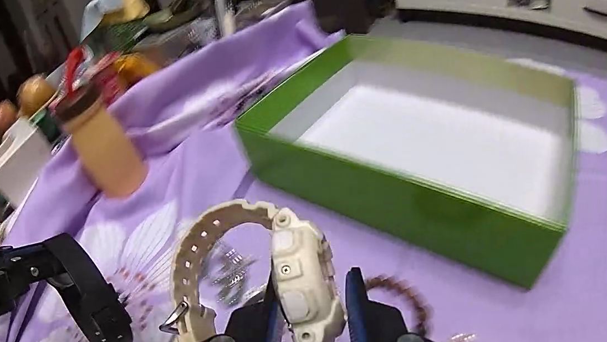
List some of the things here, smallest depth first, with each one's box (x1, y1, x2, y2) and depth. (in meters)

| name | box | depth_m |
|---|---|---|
| green box | [236, 36, 576, 288] | 0.308 |
| orange bottle | [54, 83, 147, 198] | 0.338 |

